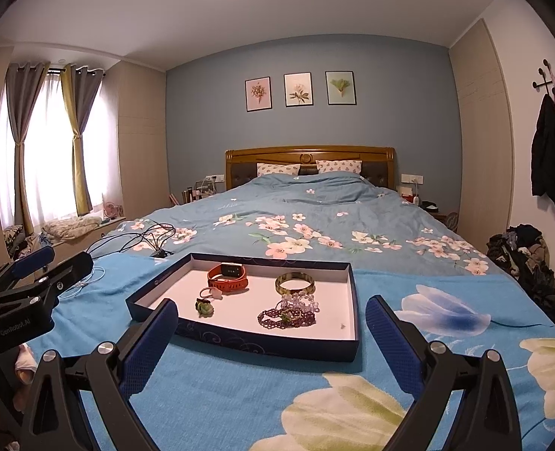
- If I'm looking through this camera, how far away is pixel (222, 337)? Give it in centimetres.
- 22.3 centimetres
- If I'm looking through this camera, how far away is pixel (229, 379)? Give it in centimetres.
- 18.4 centimetres
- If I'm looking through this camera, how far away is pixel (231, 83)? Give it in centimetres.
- 230.2 centimetres
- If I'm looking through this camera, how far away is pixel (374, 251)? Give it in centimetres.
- 68.4 centimetres
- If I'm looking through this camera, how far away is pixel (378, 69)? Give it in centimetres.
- 185.5 centimetres
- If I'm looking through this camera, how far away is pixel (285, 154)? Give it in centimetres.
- 229.4 centimetres
